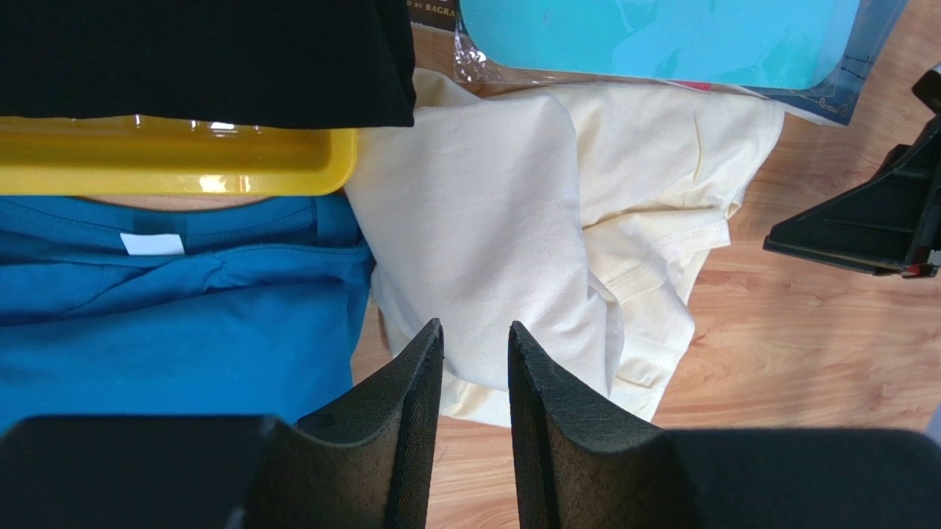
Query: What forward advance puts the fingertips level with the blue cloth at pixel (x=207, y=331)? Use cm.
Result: 5.6 centimeters
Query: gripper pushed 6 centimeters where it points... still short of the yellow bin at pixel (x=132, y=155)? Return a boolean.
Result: true
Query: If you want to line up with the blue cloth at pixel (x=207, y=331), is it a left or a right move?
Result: left
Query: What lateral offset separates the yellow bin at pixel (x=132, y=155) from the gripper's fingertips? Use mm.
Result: left by 147 millimeters
